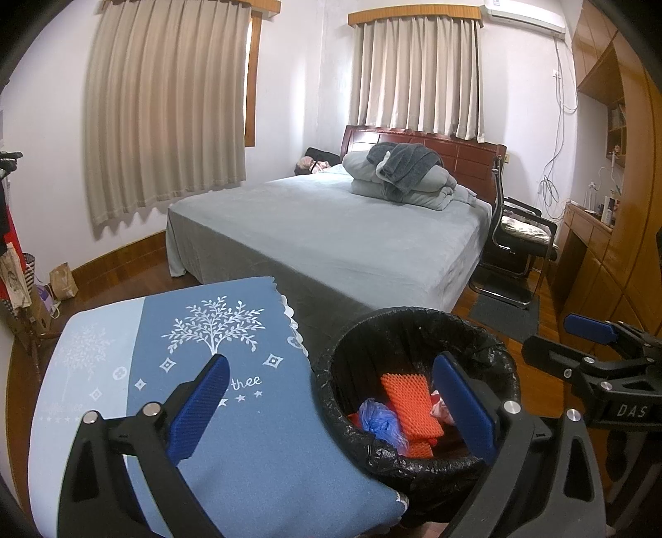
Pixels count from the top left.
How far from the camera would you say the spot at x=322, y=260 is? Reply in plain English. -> It's 80 centimeters away.
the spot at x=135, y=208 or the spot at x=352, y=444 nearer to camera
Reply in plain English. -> The spot at x=352, y=444 sits closer.
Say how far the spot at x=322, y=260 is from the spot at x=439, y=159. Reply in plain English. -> approx 129 centimeters
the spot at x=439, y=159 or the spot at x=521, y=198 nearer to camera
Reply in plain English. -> The spot at x=439, y=159 is in front.
